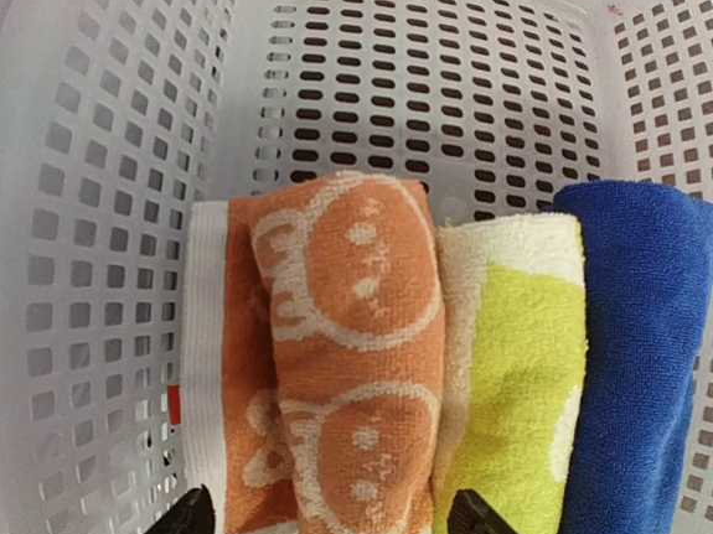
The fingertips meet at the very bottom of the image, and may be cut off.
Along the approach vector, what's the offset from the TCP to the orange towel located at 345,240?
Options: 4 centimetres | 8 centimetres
4 centimetres
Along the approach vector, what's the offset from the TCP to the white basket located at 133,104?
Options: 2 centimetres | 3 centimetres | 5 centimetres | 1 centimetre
5 centimetres
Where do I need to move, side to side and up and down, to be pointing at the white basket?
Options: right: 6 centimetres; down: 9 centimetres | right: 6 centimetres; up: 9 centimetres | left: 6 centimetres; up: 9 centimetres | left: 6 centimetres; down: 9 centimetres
left: 6 centimetres; up: 9 centimetres
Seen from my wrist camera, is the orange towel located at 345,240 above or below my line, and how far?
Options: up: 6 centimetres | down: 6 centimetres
up: 6 centimetres
